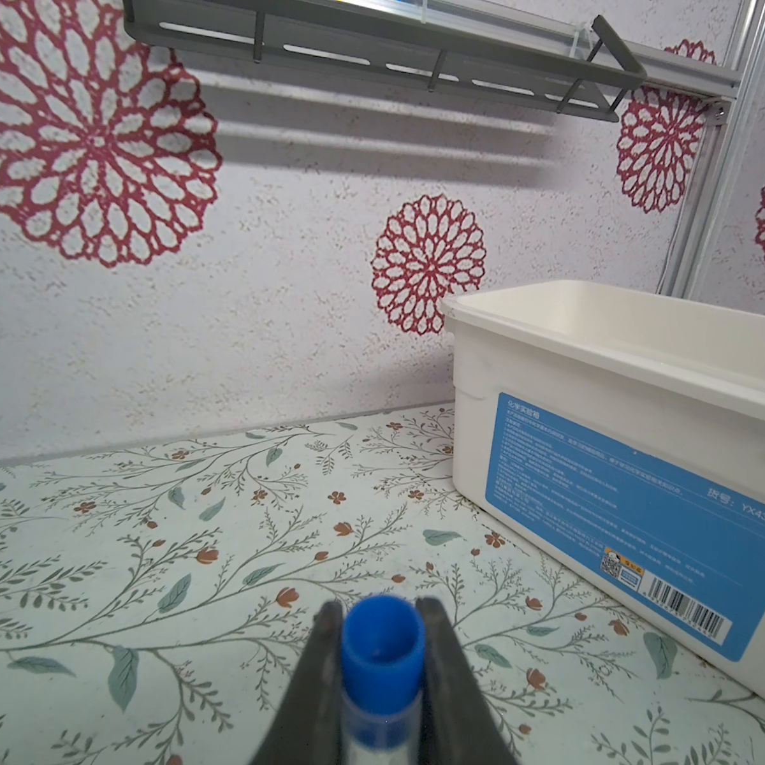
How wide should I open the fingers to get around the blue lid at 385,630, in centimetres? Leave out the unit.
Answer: 1.3
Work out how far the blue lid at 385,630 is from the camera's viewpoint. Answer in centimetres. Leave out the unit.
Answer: 7.6
